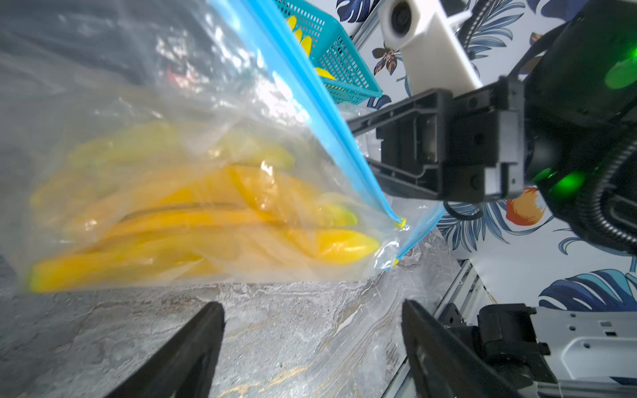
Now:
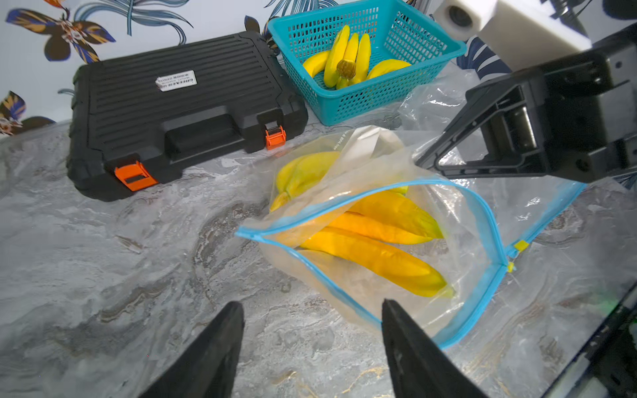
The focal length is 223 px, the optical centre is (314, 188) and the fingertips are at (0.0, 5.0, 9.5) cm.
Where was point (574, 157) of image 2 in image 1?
[470, 174]
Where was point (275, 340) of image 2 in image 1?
[91, 355]
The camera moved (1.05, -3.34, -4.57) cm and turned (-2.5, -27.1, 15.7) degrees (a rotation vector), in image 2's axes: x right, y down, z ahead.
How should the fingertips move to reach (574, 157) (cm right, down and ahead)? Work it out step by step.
In image 1: (470, 174)
Lens distortion: small
With the camera's turn undone = (470, 174) rotated by (2.5, 27.1, -15.7) degrees = (713, 56)
Shift in x = 713 - 574 = 139 px
Pixels from centre = 713 - 314 = 399 px
Depth = (focal length * move right - pixels from centre * move ahead) / shift = (223 * 1.05 - 399 * (-4.57)) / 139 = (234.15 - (-1823.43)) / 139 = 2057.58 / 139 = 14.8 cm
Right of the camera ~ 17.4 cm
Down from the camera ~ -1.8 cm
Offset = (right, down, depth) - fingertips = (17.4, -1.8, 14.8) - (0.0, 5.0, 9.5) = (17.4, -6.8, 5.3) cm
Between the fingers? no
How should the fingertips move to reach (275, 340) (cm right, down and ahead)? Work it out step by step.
In image 1: (91, 355)
Lens distortion: small
With the camera's turn undone = (91, 355) rotated by (2.5, 27.1, -15.7) degrees = (279, 333)
Shift in y = 333 - 340 = -7 px, too small to triangulate
Depth ~ 27.9 cm
Right of the camera ~ -4.9 cm
Down from the camera ~ 17.9 cm
Offset = (right, down, depth) - fingertips = (-4.9, 17.9, 27.9) - (0.0, 5.0, 9.5) = (-4.9, 12.9, 18.4) cm
Between the fingers? no
